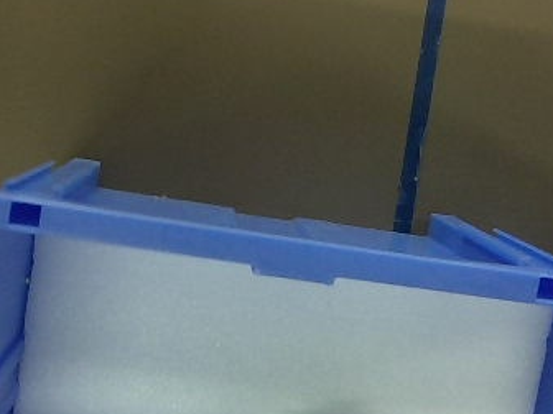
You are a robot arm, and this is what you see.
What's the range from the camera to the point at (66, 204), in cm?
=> About 26.9 cm.
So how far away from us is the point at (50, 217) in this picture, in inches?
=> About 10.5 in.
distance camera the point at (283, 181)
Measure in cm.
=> About 41.2 cm.
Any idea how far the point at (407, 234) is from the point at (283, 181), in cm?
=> About 7.5 cm.
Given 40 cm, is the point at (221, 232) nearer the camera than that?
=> Yes.
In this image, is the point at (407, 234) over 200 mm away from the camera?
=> Yes.
